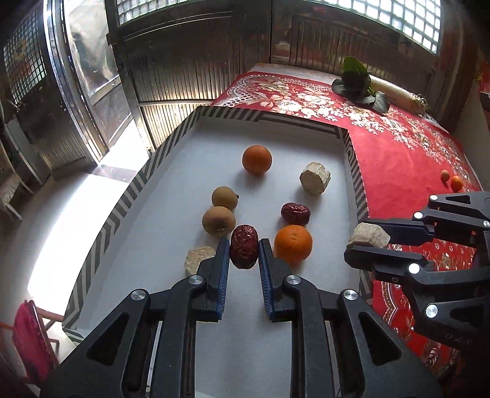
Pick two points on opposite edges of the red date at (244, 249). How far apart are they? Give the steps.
Physical size ≈ 2.9 cm
Edge pixels: (244, 224), (244, 268)
Size in the image = 268 − 224 = 44 px
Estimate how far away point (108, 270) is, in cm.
14.0
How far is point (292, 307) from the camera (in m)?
0.068
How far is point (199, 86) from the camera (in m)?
0.759
